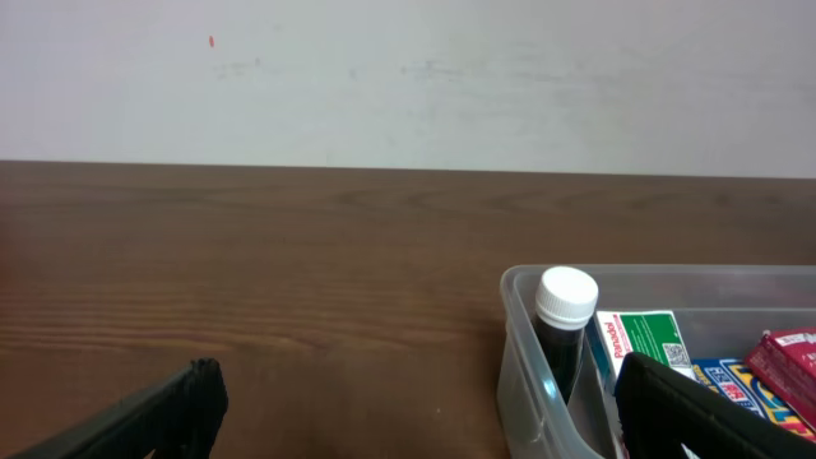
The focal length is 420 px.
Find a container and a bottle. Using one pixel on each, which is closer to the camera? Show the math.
Container: at (732, 301), depth: about 27.4 cm
Bottle: at (568, 287), depth: about 21.2 cm
Comparison: 21.2 < 27.4
Closer to the camera: bottle
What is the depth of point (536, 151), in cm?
61.2
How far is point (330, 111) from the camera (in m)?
0.57
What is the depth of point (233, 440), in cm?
25.3
